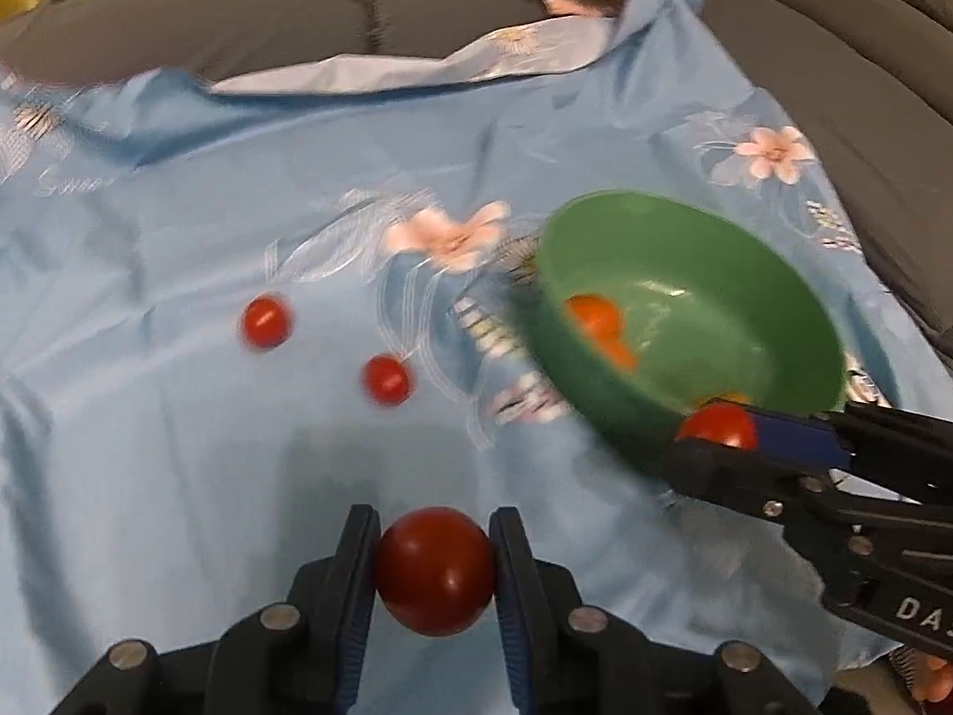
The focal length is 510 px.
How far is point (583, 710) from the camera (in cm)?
6.4
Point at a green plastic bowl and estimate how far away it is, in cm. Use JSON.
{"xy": [718, 314], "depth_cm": 34.1}
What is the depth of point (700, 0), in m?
0.561
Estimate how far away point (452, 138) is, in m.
0.487
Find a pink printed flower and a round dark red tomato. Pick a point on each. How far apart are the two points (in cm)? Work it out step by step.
Pink printed flower: pixel (455, 247), depth ≈ 34.1 cm
Round dark red tomato: pixel (432, 561), depth ≈ 10.1 cm
Difference across the image ≈ 13.6 cm
Depth difference = 34.1 − 10.1 = 24.0 cm
Distance = √(difference across the image² + depth difference²) = √(13.6² + 24.0²) = 27.6 cm
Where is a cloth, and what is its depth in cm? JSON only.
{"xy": [49, 456], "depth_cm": 22.9}
